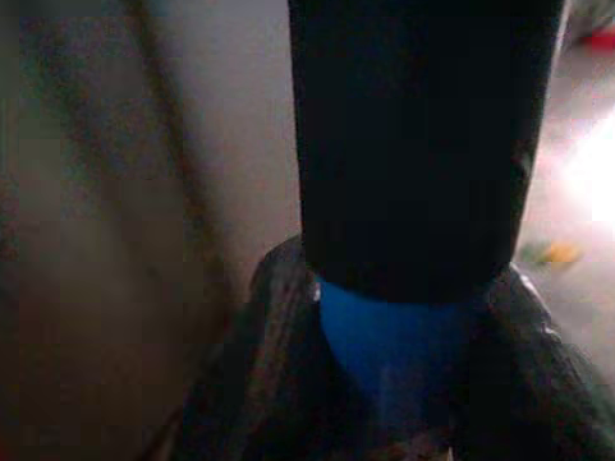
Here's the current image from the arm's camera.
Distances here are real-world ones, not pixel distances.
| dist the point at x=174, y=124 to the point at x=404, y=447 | 841 millimeters |
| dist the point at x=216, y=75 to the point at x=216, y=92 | 27 millimeters |
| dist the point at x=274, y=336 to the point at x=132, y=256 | 804 millimeters |
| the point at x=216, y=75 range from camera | 850 millimeters |
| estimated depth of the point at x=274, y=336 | 61 millimeters |
